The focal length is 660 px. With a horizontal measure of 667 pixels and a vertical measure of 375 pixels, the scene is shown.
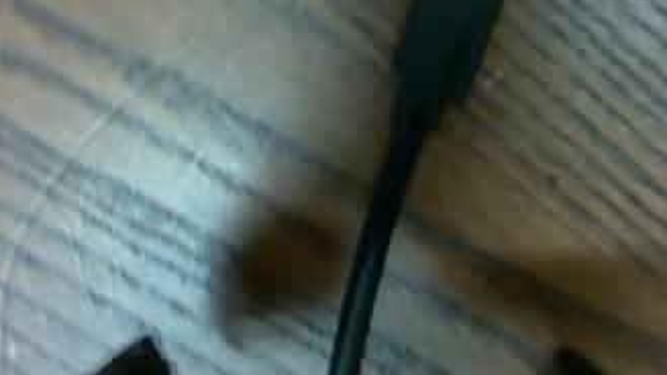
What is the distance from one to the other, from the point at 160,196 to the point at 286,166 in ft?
0.072

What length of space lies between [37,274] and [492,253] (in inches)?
3.04

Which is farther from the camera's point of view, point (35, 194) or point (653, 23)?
point (35, 194)

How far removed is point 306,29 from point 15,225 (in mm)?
62

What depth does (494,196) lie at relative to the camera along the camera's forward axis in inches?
3.80

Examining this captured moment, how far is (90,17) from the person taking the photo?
10.0 centimetres

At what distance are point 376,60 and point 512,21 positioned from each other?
0.064 feet

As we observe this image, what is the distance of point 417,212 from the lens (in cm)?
10.0

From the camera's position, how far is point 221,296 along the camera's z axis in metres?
0.112

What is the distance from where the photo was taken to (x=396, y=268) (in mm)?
103

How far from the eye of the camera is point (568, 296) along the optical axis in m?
0.100

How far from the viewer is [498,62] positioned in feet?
0.294

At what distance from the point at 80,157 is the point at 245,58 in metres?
0.033

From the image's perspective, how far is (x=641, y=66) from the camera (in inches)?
3.37

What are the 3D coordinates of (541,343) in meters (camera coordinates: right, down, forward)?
(0.032, 0.024, 0.103)

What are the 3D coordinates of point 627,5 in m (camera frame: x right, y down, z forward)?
(0.039, -0.024, 0.084)

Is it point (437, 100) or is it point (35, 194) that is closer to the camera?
point (437, 100)

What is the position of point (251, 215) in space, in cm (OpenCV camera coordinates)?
(-1.3, 0.4, 10.6)

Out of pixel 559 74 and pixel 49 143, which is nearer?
pixel 559 74

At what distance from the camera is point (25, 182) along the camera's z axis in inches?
4.41
